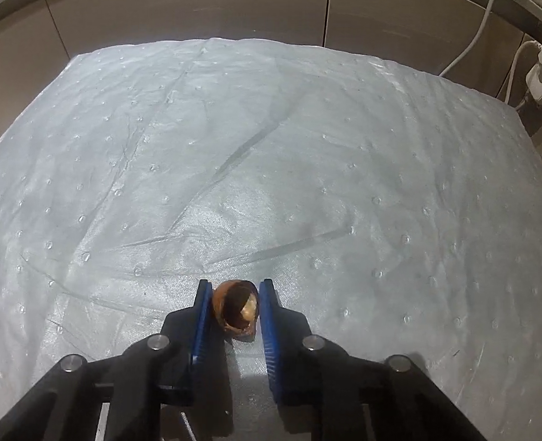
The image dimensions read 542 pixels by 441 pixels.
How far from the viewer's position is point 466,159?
18.5cm

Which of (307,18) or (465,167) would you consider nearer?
(465,167)

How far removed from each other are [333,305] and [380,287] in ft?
0.088

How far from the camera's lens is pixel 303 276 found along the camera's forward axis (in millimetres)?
134

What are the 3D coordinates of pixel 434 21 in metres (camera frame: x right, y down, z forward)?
(0.225, -0.254, 0.259)

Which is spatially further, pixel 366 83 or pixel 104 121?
pixel 366 83

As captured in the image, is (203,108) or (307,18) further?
(307,18)

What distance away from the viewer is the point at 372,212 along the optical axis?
15.5cm

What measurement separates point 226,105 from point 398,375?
0.644 feet

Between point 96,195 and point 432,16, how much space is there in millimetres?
421

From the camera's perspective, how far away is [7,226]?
138mm

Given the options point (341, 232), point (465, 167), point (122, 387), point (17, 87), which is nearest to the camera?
point (122, 387)

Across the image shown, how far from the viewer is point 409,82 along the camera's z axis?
0.773 feet

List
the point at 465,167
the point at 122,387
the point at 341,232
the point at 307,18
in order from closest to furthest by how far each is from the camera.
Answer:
the point at 122,387
the point at 341,232
the point at 465,167
the point at 307,18

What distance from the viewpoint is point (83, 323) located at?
0.114 metres

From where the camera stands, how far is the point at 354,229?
0.487ft

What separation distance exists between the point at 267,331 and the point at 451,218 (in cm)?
13.7

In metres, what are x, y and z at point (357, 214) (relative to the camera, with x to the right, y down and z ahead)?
(0.048, -0.003, 0.154)

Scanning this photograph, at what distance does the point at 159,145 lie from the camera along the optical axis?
0.575 feet

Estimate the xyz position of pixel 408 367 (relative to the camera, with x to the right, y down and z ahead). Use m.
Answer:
(0.042, 0.043, 0.070)

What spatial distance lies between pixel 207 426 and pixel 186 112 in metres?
0.198

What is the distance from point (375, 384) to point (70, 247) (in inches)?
6.43

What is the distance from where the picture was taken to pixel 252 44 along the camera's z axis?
255 mm
